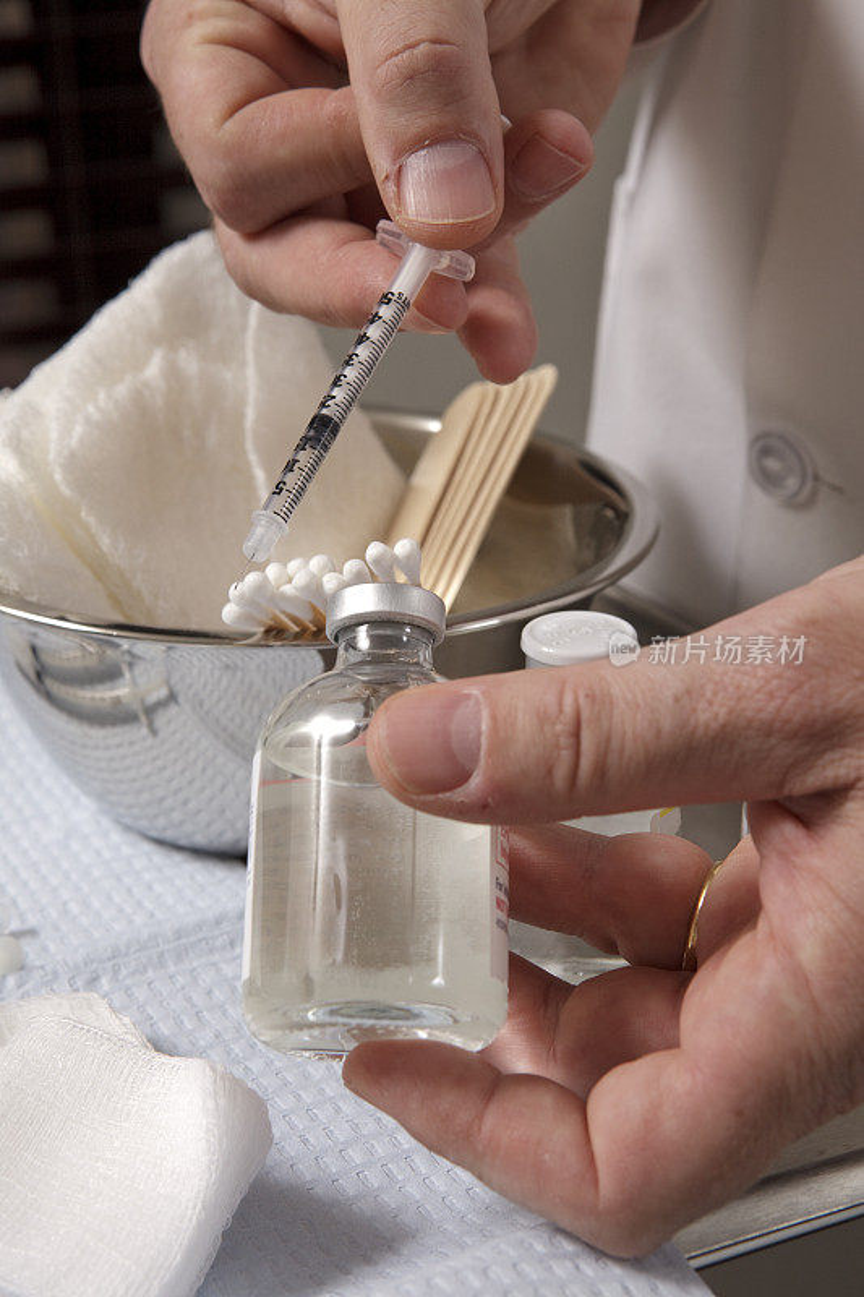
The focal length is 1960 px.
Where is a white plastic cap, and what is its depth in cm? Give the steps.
Position in the image: (574, 637)
Edge pixels: (522, 644), (634, 631)
Size in pixels = √((634 − 522)² + (644 − 631)²) = 113 px
True size ≈ 2.1 cm
Depth = focal length × true size / size in pixels = 1960 × 2.1 / 113 = 36.4 cm
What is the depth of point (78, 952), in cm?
39.0
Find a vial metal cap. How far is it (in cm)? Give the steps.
Position in the image: (386, 607)
Edge pixels: (328, 605), (446, 610)
Size in pixels = √((446 − 328)² + (610 − 605)²) = 118 px
True size ≈ 1.9 cm
Depth = focal length × true size / size in pixels = 1960 × 1.9 / 118 = 31.6 cm
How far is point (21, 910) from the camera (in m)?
0.404
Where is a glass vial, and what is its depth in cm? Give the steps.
Position in the image: (367, 863)
Edge pixels: (350, 587), (380, 1038)
Size in pixels = √((380 − 350)² + (1038 − 587)²) = 452 px
True size ≈ 7.2 cm
Depth = focal length × true size / size in pixels = 1960 × 7.2 / 452 = 31.2 cm
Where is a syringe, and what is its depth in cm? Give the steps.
Position in the image: (350, 383)
Edge pixels: (250, 561), (425, 250)
Size in pixels = √((425 − 250)² + (561 − 250)²) = 357 px
True size ≈ 7.0 cm
Depth = focal length × true size / size in pixels = 1960 × 7.0 / 357 = 38.4 cm
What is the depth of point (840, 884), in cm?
30.0
